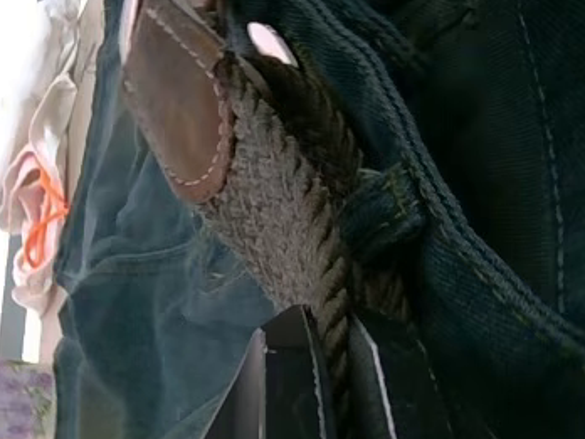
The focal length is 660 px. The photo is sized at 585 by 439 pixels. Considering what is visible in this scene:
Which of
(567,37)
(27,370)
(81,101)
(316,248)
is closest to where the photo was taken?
(316,248)

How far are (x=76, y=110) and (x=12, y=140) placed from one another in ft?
0.250

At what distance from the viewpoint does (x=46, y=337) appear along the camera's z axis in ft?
1.873

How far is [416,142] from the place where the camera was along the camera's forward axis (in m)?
0.112

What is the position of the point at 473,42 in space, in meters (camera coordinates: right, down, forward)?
(0.038, -0.037, 0.145)

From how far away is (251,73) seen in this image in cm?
11.8

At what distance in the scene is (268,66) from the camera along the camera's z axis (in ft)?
0.398

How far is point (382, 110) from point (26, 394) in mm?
414

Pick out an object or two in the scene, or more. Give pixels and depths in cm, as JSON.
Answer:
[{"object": "belt", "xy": [288, 244], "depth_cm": 10.6}]

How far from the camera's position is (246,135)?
0.374ft

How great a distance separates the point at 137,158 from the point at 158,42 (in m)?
0.252

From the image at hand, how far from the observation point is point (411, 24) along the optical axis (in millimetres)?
165

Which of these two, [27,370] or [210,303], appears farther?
[27,370]

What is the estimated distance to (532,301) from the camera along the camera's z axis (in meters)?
0.105

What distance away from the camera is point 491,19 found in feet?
0.463

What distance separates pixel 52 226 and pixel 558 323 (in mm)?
534

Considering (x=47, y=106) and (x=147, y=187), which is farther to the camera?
(x=47, y=106)

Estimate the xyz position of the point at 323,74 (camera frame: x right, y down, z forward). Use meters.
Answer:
(0.006, -0.027, 0.127)
